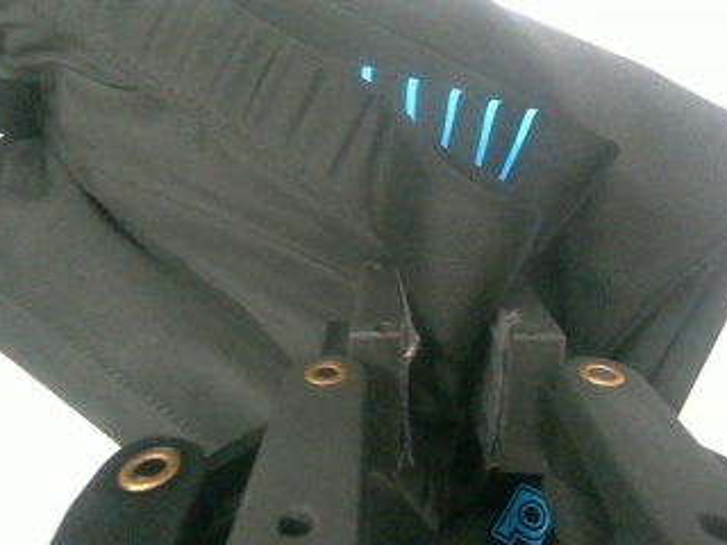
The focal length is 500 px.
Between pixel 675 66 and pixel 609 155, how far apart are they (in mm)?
62

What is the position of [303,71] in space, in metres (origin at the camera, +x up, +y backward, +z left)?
(0.054, -0.133, 0.016)

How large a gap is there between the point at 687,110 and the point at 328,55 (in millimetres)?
89

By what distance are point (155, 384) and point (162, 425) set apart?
0.012 m

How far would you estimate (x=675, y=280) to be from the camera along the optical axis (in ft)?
0.304

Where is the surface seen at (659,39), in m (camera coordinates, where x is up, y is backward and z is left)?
(0.069, -0.141, -0.087)

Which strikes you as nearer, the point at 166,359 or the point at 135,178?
the point at 166,359

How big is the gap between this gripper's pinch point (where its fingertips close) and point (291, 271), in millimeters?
34

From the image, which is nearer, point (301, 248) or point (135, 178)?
point (301, 248)

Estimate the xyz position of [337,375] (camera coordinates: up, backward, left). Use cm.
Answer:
(-1.5, -7.0, 0.4)

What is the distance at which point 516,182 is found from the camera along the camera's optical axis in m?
0.099

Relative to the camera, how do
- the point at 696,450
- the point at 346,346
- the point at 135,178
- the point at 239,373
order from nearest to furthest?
the point at 696,450 < the point at 346,346 < the point at 239,373 < the point at 135,178

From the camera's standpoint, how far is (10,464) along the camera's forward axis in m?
0.130

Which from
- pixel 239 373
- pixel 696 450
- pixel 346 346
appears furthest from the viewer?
pixel 239 373

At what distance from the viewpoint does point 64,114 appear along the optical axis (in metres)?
0.170

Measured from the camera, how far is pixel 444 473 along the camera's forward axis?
86mm

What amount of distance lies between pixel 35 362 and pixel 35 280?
1.22 inches

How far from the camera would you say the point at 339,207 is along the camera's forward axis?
115mm

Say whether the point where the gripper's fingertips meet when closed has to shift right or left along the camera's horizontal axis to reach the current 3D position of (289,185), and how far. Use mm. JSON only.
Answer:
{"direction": "left", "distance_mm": 32}

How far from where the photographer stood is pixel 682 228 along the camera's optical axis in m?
0.096

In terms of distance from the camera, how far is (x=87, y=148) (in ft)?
0.542

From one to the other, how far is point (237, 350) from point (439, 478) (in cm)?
5.8

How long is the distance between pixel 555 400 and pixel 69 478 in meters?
0.115

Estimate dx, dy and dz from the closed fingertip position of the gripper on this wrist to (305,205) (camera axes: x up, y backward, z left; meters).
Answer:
(0.023, -0.011, 0.028)

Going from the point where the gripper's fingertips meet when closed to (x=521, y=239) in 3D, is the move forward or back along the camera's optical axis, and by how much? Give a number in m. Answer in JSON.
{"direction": "back", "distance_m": 0.025}

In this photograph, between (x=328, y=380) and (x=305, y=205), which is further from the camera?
(x=305, y=205)

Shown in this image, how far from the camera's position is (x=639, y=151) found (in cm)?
10.8
